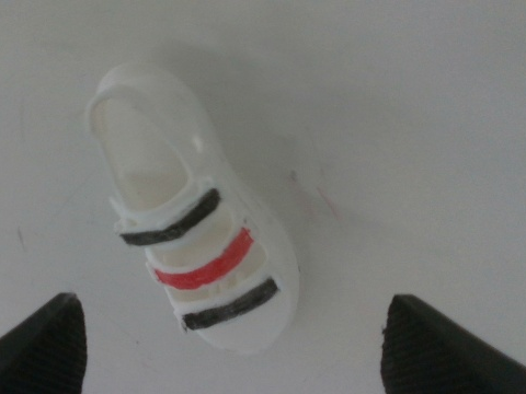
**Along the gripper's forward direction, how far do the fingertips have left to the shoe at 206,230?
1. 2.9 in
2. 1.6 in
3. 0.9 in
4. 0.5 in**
1

